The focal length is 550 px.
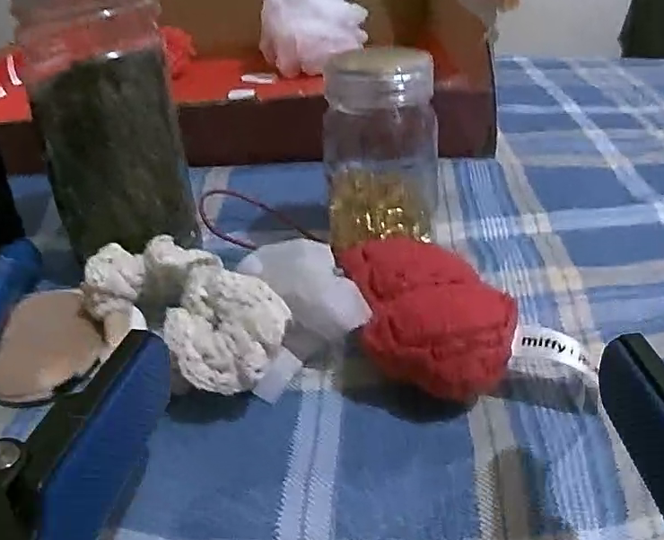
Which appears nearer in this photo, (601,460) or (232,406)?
(601,460)

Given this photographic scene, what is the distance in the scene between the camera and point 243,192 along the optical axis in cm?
27.1

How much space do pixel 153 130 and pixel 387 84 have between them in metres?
0.085

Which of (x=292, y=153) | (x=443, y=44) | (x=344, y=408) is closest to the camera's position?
(x=344, y=408)

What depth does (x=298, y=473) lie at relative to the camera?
0.454 feet

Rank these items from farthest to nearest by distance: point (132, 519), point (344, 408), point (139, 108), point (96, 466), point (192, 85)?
point (192, 85) > point (139, 108) > point (344, 408) > point (132, 519) > point (96, 466)

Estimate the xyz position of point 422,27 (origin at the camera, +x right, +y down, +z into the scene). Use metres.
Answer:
(0.084, -0.228, 0.484)

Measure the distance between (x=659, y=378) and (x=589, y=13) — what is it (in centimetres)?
142.7

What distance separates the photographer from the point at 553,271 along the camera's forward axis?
0.197 metres

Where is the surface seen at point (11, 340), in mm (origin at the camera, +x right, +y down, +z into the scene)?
(-112, 28, 170)

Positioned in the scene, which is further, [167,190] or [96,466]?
[167,190]

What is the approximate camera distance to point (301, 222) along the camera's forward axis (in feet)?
0.814

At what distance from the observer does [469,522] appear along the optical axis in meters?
0.121

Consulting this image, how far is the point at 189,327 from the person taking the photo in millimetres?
150

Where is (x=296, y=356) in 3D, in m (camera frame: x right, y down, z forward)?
(-0.011, 0.027, 0.170)

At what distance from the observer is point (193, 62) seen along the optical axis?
1.676 ft

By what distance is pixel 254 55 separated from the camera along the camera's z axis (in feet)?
1.669

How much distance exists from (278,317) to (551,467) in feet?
0.274

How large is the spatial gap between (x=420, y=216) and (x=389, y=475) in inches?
4.18

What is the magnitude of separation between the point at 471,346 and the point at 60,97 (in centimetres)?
15.2

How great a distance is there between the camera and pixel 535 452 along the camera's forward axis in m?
0.135

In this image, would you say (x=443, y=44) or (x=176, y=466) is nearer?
(x=176, y=466)

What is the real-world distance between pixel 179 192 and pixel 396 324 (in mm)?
108
